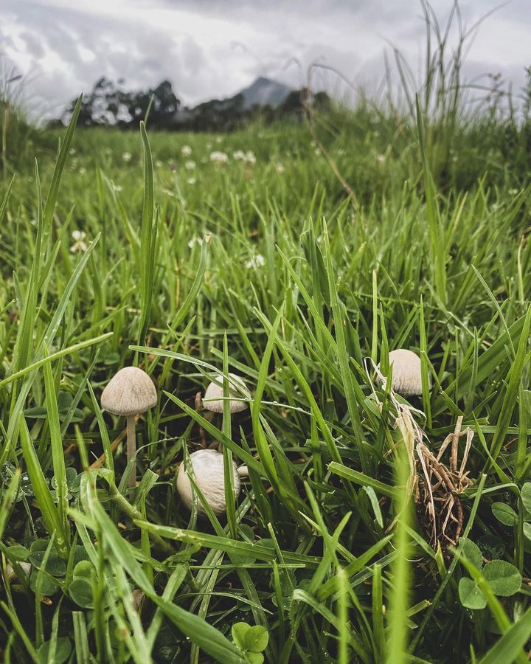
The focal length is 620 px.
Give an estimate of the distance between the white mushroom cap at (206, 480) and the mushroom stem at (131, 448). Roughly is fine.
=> 3 centimeters.
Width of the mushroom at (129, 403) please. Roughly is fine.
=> 2 centimeters.
